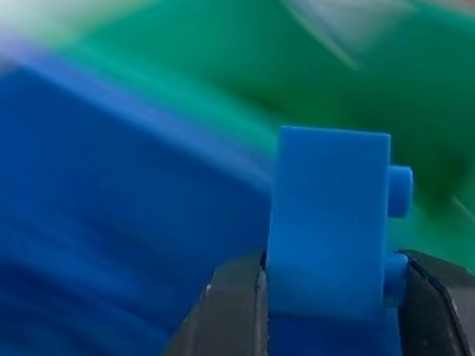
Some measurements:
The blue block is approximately 1.8 cm in width.
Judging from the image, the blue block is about 3.0 cm long.
